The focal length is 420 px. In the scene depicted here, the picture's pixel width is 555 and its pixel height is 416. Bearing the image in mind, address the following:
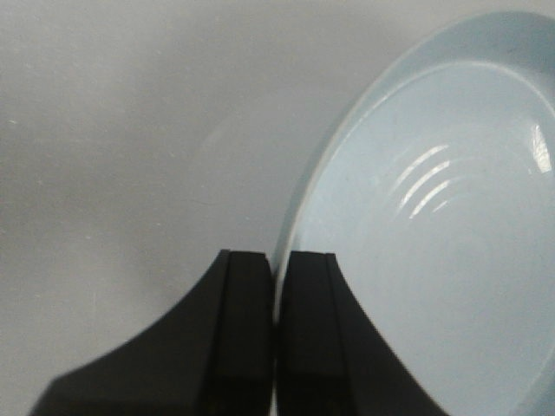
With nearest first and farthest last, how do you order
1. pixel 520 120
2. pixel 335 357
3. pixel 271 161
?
pixel 335 357
pixel 520 120
pixel 271 161

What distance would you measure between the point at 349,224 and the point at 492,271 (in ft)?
0.218

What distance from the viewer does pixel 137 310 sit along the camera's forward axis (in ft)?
0.557

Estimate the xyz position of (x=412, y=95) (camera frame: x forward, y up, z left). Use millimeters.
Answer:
(141, 31, -44)

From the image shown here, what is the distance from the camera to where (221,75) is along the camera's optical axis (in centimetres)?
17.9

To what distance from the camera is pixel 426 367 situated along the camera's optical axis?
15.9cm

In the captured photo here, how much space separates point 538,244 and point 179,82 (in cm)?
15.8

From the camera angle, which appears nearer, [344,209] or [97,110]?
[344,209]

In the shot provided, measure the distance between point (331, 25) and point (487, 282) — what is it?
12.8 centimetres

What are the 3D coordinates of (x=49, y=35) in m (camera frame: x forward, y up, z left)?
(0.155, 0.055, 0.083)

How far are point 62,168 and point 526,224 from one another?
0.585 ft

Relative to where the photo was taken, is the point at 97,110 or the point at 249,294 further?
the point at 97,110

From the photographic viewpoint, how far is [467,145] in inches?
6.04

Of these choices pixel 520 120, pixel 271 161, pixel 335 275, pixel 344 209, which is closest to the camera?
pixel 335 275

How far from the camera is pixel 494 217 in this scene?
0.526 feet

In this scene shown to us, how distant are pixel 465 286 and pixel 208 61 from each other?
13.4cm

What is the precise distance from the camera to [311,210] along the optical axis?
0.440ft

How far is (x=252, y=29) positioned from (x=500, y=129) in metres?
0.107

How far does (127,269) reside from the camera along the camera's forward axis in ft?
0.550

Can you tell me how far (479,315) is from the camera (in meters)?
0.165

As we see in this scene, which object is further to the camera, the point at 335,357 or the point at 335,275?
the point at 335,275

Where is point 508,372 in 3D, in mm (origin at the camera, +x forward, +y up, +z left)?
(176, -75, -95)

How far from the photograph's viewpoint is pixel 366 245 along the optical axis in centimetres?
14.3
